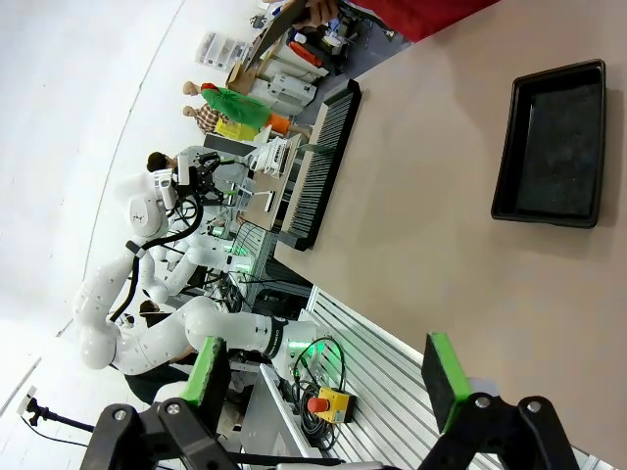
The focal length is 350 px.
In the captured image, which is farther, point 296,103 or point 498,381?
point 296,103

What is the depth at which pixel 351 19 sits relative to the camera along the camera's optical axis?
3.583 metres

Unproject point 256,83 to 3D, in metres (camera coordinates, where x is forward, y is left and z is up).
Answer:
(4.854, 0.875, 2.367)

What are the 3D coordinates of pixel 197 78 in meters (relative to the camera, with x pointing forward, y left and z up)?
(4.736, 1.774, 2.471)

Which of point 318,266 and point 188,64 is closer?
point 318,266

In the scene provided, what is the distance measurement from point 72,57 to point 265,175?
4245 mm

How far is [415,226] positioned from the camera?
0.540m

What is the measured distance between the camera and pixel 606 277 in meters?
0.240

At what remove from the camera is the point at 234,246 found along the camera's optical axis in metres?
2.808

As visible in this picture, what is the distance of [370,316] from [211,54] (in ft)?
17.662

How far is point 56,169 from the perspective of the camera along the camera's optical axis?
4.151 meters

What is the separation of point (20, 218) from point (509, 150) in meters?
5.963

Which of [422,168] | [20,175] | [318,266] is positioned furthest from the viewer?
[20,175]

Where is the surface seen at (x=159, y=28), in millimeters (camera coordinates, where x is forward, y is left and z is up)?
(4290, 2358, 3236)

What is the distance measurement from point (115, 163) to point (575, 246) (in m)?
5.444

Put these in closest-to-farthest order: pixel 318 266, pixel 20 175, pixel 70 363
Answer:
pixel 318 266, pixel 70 363, pixel 20 175

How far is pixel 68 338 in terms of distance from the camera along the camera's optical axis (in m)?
3.783

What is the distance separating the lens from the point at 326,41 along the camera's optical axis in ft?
11.516

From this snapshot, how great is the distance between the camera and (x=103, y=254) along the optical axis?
4658 mm

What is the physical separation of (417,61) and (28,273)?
19.450 feet

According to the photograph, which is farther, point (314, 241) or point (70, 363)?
point (70, 363)

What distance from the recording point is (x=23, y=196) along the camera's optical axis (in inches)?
156.62

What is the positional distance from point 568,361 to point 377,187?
0.501 m
